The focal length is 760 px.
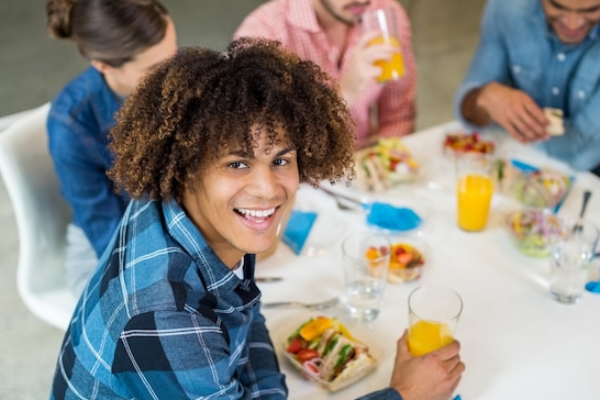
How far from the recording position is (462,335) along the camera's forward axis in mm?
1503

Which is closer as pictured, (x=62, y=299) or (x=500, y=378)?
(x=500, y=378)

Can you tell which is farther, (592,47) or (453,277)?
(592,47)

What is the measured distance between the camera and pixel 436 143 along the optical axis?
214 centimetres

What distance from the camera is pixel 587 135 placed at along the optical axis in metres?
2.07

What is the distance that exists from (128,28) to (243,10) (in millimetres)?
2304

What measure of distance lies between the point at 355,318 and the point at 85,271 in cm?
76

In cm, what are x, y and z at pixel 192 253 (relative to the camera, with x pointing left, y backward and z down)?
(17, -122, 9)

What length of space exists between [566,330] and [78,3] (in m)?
1.38

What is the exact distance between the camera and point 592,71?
2.14 metres

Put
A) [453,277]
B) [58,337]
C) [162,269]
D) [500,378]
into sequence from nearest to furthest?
1. [162,269]
2. [500,378]
3. [453,277]
4. [58,337]

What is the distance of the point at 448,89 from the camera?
3968 millimetres

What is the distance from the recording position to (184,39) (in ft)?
12.8

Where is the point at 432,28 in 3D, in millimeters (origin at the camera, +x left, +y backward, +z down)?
(-785, -4519, -1020)

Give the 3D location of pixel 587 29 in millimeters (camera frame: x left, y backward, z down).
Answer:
(-798, -2108, -474)

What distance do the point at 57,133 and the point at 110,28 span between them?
11.4 inches

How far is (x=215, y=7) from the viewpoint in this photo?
4013mm

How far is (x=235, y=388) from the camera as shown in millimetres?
1192

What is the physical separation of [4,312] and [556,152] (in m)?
1.89

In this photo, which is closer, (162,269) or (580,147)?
(162,269)

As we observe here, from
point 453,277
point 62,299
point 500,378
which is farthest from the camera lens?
point 62,299

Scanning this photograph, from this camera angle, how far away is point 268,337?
147 cm

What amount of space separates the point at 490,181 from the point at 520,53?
25.6 inches
